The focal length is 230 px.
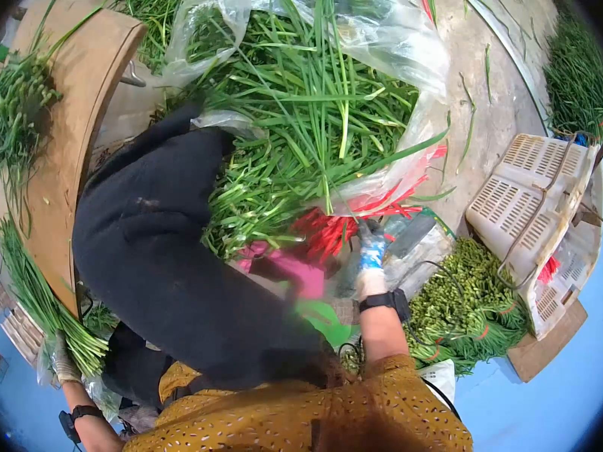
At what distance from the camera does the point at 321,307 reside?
45.7 centimetres

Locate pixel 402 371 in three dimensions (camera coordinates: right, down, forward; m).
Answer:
(0.124, 0.176, 0.222)

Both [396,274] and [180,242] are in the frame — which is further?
[396,274]

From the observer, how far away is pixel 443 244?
0.651 meters

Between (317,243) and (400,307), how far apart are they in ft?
0.986

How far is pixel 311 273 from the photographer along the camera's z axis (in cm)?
63.8

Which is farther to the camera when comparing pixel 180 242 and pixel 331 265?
pixel 331 265

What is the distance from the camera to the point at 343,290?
0.726 metres

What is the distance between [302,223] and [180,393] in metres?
0.490

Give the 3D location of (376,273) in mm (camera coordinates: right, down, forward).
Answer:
(149, 93, 435)

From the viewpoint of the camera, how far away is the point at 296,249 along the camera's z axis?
24.52 inches

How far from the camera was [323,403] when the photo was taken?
14.1 centimetres

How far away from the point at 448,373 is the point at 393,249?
0.502 meters

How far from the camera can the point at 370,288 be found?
42.5cm

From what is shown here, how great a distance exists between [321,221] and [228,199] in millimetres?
306

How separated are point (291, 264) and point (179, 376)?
0.412 m

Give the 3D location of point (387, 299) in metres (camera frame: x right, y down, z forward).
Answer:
(0.160, 0.136, 0.394)

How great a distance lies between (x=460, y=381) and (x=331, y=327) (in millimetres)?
892

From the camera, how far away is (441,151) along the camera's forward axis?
53.1 cm

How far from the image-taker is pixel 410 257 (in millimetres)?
681
